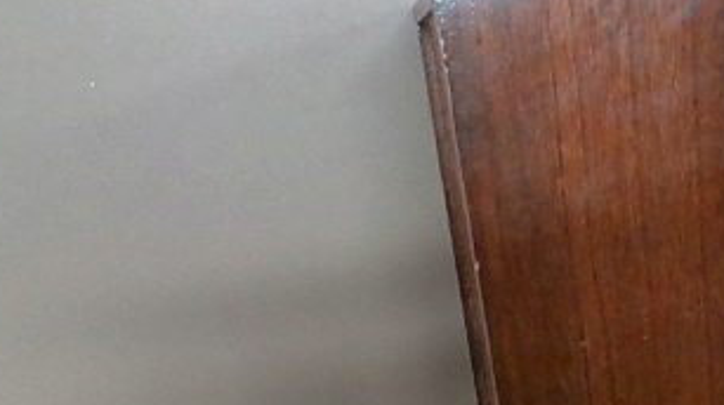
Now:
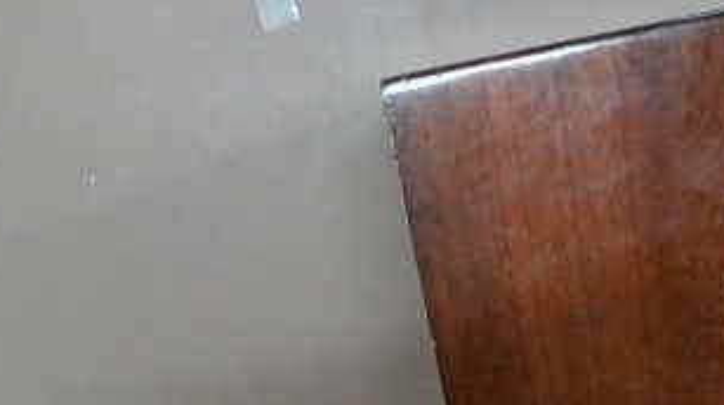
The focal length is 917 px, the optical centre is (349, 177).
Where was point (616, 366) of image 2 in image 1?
[670, 294]
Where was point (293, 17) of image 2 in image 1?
out of view
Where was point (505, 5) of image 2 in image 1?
out of view
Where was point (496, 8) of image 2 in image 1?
out of view
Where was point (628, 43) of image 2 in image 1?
out of view
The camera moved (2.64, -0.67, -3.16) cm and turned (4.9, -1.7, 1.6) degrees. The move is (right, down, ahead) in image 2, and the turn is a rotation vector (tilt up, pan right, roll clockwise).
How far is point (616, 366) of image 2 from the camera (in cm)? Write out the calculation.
Same point in image 1: (670, 294)
Lens distortion: small
With the camera's turn undone = (670, 294) rotated by (-4.9, 1.7, -1.6) degrees = (710, 367)
Shift in x = 710 - 616 = 94 px
Pixels from centre = 710 - 349 = 361 px
Depth = (focal length · move right - pixels from centre · move ahead) / shift = (917 · 2.64 - 361 · (-3.16)) / 94 = (2420.88 - (-1140.76)) / 94 = 3561.64 / 94 = 37.9 cm
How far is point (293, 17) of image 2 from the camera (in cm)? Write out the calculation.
Same point in image 1: out of view, so can't triangulate
Depth ≈ 58.9 cm
